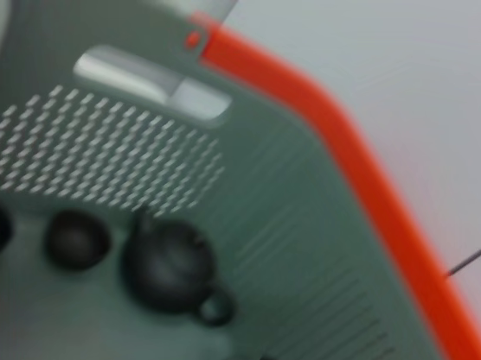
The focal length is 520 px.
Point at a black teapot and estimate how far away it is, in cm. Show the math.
Pixel: (170, 271)
Endpoints: (170, 312), (193, 227)
Size in the image = √((193 - 170)² + (312 - 227)²) = 88 px
Real size ≈ 6.8 cm
Distance = focal length × real size / size in the image = 520 × 6.8 / 88 = 40.2 cm
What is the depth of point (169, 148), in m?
0.382
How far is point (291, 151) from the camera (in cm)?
39.6
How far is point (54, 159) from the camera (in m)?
0.356
